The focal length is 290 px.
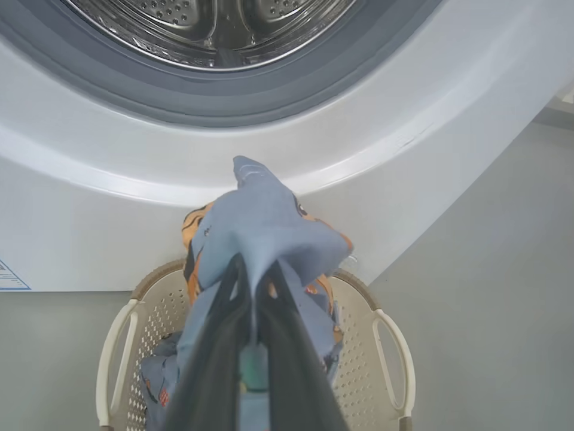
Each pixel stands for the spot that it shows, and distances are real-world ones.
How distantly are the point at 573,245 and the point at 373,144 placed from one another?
80.1cm

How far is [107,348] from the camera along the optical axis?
246mm

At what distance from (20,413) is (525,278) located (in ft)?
2.849

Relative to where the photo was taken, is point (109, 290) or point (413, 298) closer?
point (109, 290)

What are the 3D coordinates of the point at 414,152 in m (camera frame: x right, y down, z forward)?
(0.114, -0.057, 0.276)

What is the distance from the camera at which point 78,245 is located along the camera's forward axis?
29.8 centimetres

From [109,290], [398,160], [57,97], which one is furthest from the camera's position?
[109,290]

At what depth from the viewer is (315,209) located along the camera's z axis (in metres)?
0.322

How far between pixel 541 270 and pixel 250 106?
752mm

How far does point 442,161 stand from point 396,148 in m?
0.057

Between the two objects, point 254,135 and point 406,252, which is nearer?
point 254,135

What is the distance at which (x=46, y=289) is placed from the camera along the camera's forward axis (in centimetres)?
35.9

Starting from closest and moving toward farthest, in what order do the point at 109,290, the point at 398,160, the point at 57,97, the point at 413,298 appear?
1. the point at 57,97
2. the point at 398,160
3. the point at 109,290
4. the point at 413,298

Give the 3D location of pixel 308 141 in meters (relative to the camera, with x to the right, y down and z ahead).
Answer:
(0.018, -0.065, 0.263)

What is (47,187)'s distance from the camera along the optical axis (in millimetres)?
227

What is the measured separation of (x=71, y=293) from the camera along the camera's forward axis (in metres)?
0.394

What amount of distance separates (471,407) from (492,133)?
0.400 m

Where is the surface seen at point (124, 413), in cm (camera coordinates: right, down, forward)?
(-14.2, 17.4, 24.7)

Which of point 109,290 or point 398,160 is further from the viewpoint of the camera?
point 109,290

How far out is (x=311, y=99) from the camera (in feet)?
0.756

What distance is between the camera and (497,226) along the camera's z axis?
2.369ft

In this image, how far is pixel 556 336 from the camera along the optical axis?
1.874ft

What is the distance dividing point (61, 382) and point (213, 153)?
33.8cm
